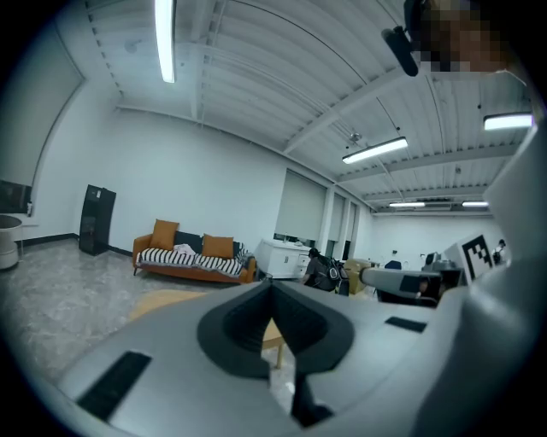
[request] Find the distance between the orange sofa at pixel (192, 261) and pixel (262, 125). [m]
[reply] 2.6
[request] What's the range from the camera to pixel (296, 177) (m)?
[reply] 3.2
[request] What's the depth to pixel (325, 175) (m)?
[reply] 3.2
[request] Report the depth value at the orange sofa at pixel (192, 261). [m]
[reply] 1.5
